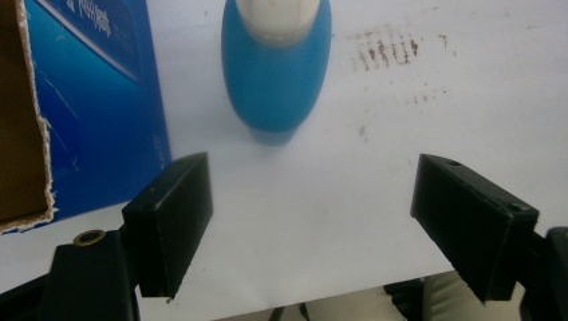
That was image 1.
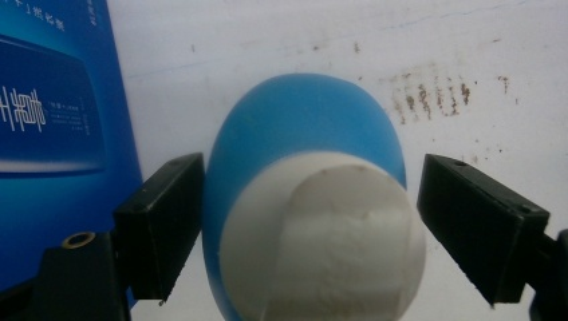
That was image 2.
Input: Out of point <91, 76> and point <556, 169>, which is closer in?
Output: Point <91, 76>.
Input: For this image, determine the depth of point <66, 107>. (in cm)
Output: 15.4 centimetres.
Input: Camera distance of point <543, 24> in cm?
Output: 22.7 centimetres.
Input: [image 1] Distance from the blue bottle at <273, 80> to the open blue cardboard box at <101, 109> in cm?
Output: 12.2 centimetres.
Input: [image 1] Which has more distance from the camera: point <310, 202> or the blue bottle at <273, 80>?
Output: Point <310, 202>.
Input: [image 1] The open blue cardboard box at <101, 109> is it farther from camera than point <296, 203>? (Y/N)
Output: N.
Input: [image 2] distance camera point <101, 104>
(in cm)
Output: 18.6 centimetres.
